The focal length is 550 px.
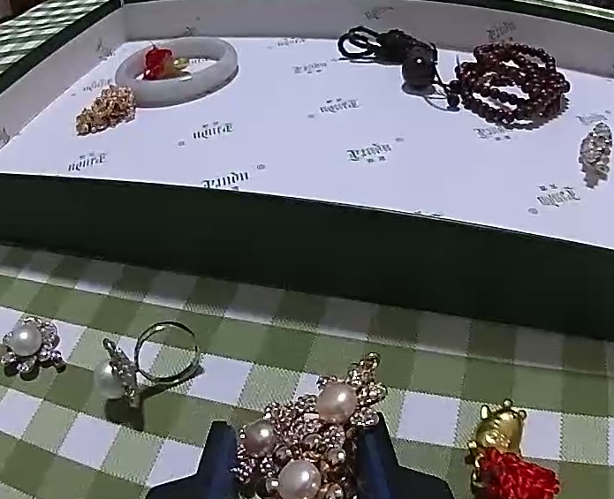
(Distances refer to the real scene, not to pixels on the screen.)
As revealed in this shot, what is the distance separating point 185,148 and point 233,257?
0.291 ft

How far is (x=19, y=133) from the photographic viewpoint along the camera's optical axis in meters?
0.27

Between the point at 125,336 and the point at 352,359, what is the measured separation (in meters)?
0.07

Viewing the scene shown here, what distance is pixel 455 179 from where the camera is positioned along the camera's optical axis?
20.6 cm

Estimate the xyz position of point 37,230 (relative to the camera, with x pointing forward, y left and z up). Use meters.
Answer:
(0.188, 0.102, 0.009)

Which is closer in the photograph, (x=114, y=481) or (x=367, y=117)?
(x=114, y=481)

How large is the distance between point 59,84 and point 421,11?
0.22 m

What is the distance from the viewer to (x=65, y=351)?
0.16 meters

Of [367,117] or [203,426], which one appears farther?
[367,117]

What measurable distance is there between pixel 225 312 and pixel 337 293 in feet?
0.12

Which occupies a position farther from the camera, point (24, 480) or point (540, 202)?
point (540, 202)

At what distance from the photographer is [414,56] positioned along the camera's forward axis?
0.27m

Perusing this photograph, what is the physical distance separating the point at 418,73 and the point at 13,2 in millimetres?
2201

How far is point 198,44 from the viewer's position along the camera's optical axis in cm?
30.9

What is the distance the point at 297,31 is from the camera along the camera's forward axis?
0.32 meters

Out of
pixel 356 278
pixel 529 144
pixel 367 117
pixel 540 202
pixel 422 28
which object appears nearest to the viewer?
pixel 356 278

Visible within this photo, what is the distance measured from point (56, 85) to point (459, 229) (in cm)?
26.7

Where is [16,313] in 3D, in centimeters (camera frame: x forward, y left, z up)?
(17.2, 10.3, -2.1)

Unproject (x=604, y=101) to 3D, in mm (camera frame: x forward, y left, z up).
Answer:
(253, -160, 83)

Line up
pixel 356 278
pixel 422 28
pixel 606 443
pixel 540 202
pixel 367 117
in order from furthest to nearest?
pixel 422 28 > pixel 367 117 > pixel 540 202 > pixel 356 278 > pixel 606 443

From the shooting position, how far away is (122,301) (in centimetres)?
17.2

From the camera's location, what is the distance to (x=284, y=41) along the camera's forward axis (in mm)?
320

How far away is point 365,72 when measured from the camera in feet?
0.92
